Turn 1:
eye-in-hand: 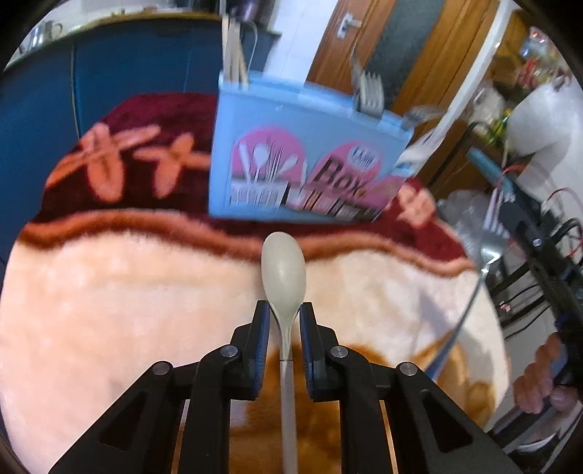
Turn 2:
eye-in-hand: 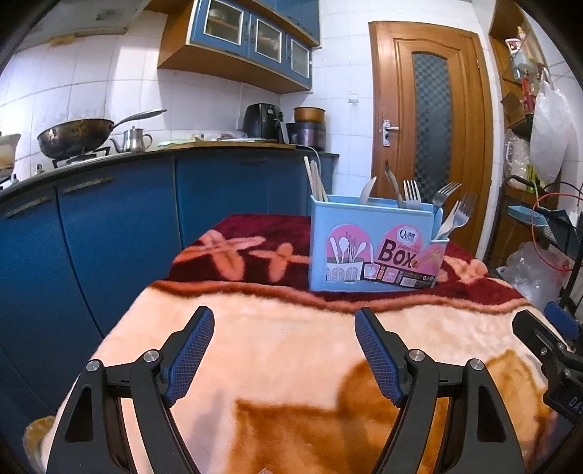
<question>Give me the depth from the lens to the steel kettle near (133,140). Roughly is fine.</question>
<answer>About 75 centimetres.</answer>
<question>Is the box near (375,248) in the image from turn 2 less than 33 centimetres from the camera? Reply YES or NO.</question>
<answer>YES.</answer>
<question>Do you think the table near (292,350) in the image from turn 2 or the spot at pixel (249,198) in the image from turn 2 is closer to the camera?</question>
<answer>The table near (292,350) in the image from turn 2.</answer>
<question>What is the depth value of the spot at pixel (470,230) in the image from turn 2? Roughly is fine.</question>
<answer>About 112 centimetres.</answer>
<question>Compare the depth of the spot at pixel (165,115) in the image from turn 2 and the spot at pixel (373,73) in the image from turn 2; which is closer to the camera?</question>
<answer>The spot at pixel (165,115) in the image from turn 2.</answer>
